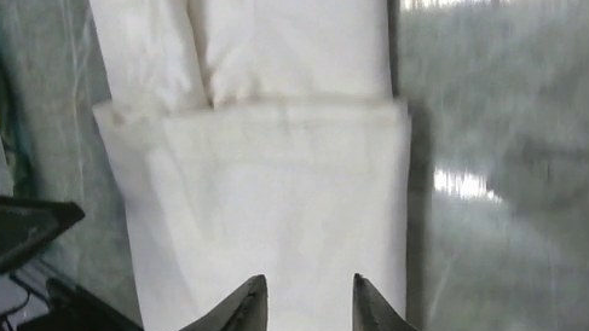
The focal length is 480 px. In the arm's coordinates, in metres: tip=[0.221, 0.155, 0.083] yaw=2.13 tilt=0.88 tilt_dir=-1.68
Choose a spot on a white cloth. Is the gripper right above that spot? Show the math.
White cloth: at (276, 181)
Spot straight below the gripper: (435, 224)
Error right in the picture ≈ -0.088 m
Error up in the picture ≈ 0.003 m
Picture right, in the arm's axes = (cos(yaw), sin(yaw)) = (cos(2.13), sin(2.13)) = (-0.531, 0.848)
Picture up, in the arm's axes = (-sin(yaw), cos(yaw)) = (-0.848, -0.531)
Move = error right × picture right + error up × picture up = -0.088 × (-0.531, 0.848) + 0.003 × (-0.848, -0.531) = (0.044, -0.076) m
Goal = tip + move = (0.221, 0.155) + (0.044, -0.076) = (0.265, 0.079) m
Length of the move = √(0.044² + (-0.076)²) = 0.088 m
Lined up (within 0.02 m)? 0.088 ≥ 0.02, so no
